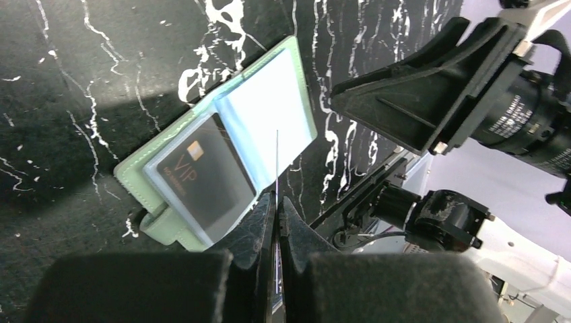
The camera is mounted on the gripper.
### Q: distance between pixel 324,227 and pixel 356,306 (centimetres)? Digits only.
37.1

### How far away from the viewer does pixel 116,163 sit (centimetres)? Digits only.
16.2

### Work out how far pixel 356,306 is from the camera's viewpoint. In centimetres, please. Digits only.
3.0

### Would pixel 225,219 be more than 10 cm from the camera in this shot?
yes

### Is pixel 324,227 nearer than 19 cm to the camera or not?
no

